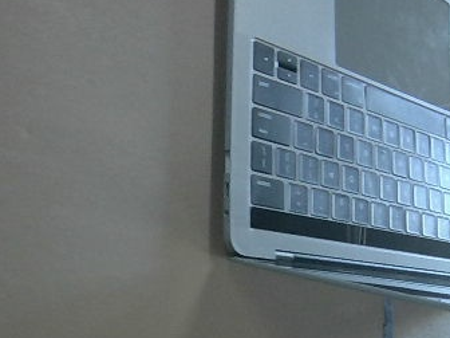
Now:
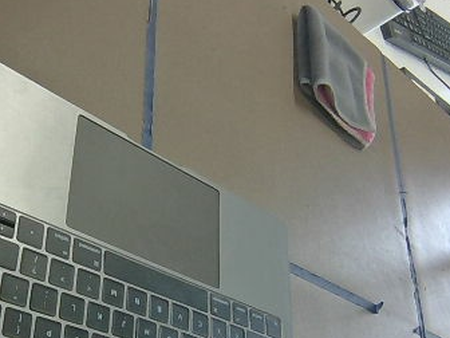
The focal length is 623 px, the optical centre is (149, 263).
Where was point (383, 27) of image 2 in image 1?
out of view
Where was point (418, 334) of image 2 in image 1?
out of view
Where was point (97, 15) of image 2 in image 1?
out of view
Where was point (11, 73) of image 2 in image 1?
out of view
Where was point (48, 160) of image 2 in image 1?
out of view
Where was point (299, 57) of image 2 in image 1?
out of view
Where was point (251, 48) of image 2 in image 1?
out of view
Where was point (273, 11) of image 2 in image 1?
out of view
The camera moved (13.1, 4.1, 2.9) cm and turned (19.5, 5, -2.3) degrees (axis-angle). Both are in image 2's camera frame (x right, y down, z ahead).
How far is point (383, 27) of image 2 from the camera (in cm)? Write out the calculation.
Same point in image 1: out of view, so can't triangulate
Depth by eye ≈ 117.9 cm
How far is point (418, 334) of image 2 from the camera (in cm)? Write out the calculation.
Same point in image 1: out of view, so can't triangulate
Depth by eye ≈ 67.3 cm
